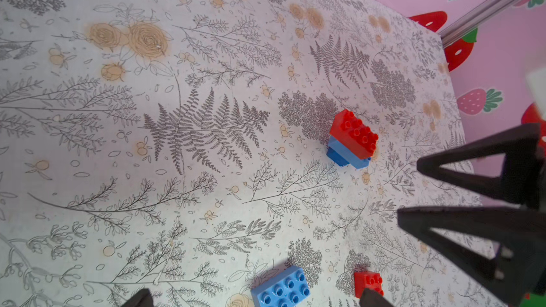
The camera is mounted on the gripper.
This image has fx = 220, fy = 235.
- the long blue lego brick at column 276, row 296 axial distance ahead of gripper: 9.1 centimetres
- the long blue lego brick at column 276, row 296 left-right relation to gripper: right
